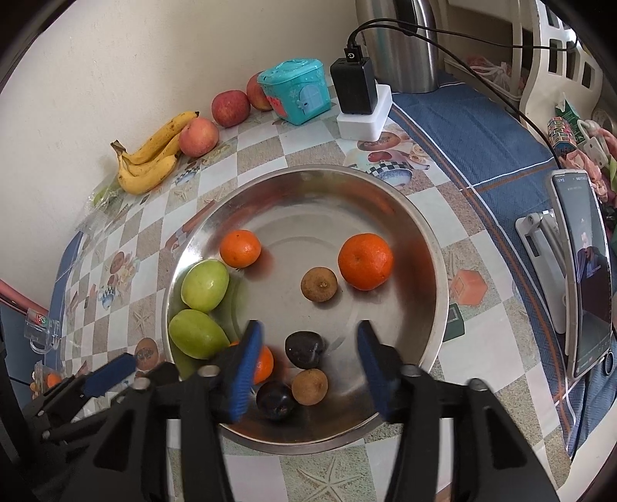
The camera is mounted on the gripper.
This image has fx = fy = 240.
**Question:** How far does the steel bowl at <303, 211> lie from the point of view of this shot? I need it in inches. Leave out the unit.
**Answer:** 8.8

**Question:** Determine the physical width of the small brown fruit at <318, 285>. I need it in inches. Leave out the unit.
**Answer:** 1.0

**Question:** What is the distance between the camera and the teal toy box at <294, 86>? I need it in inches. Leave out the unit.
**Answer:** 9.6

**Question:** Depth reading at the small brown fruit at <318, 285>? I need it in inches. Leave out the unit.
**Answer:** 6.5

